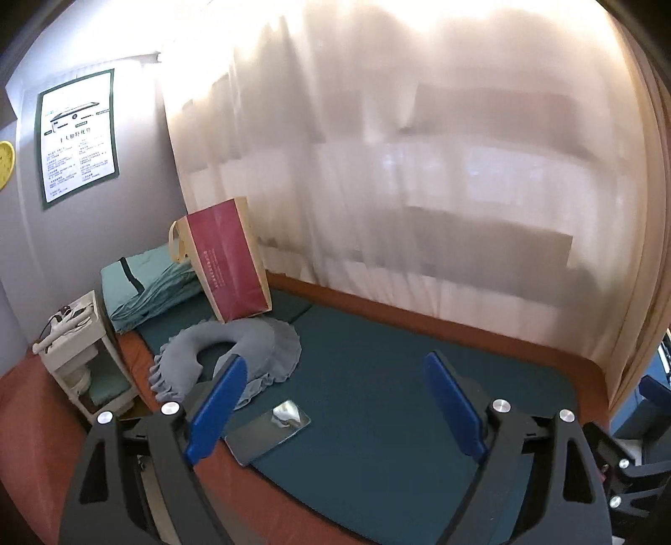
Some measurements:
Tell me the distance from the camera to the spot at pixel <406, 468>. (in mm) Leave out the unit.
340
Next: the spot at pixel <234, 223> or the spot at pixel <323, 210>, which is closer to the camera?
spot at pixel <234, 223>
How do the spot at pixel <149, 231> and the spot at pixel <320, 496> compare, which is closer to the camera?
spot at pixel <320, 496>
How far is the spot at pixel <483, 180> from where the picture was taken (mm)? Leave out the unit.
455
